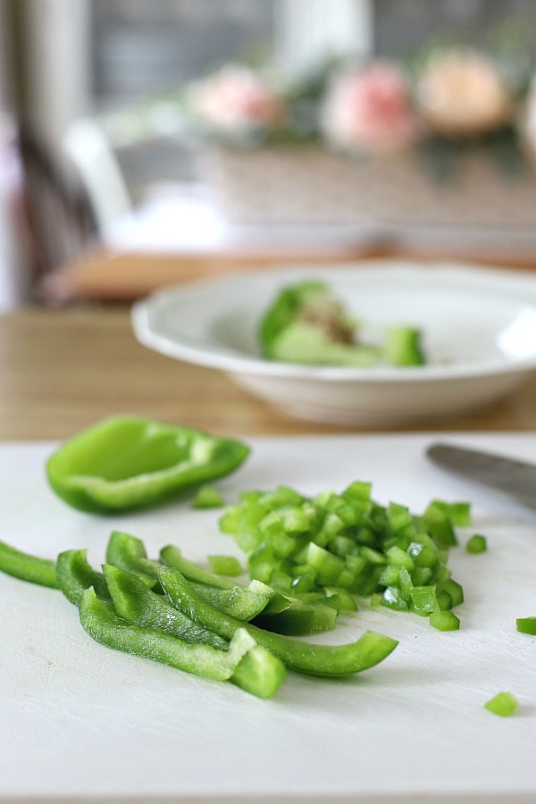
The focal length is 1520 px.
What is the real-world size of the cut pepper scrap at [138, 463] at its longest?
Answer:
0.085 m
